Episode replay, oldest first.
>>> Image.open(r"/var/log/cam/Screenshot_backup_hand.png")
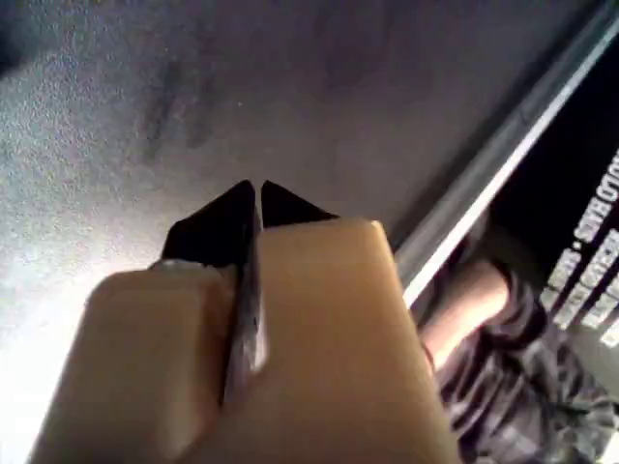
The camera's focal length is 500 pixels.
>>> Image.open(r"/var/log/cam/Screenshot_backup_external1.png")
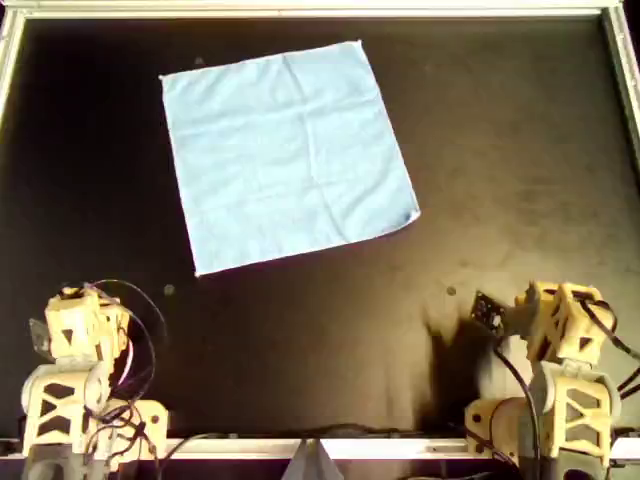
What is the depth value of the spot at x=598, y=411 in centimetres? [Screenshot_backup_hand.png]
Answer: 80.7 cm
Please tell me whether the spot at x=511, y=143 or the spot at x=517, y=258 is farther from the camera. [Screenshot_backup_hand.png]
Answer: The spot at x=517, y=258
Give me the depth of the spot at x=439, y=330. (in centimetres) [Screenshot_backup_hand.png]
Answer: 73.6 cm
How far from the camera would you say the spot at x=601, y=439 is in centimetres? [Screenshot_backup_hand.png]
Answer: 79.7 cm
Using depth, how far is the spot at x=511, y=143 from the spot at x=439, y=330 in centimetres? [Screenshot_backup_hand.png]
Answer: 40.1 cm
